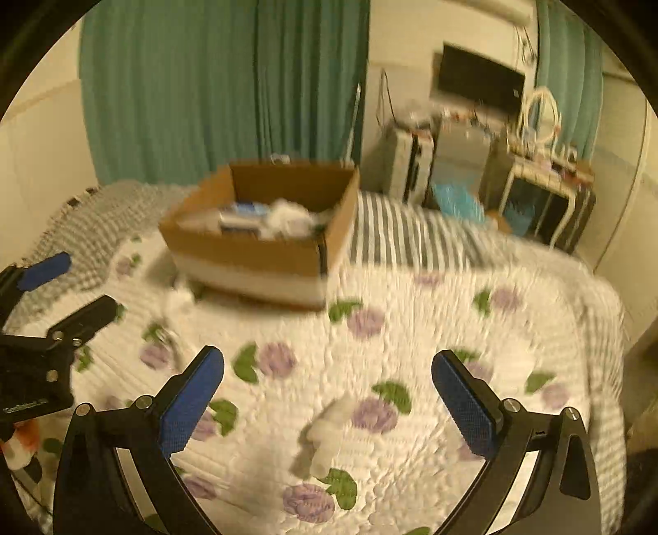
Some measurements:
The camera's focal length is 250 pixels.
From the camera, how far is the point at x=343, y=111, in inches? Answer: 66.4 inches.
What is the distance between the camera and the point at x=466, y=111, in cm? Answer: 139.2 centimetres.
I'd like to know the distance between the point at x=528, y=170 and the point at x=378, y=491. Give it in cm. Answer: 194.0 centimetres.
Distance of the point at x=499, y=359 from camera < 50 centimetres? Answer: Yes.
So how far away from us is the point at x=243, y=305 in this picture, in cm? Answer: 29.7 centimetres.
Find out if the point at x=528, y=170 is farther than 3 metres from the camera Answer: No.
